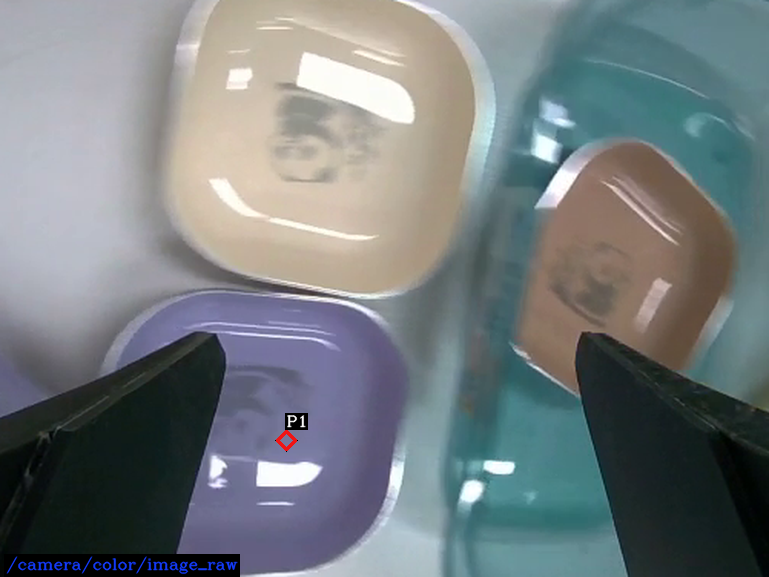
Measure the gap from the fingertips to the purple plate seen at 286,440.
~202 mm

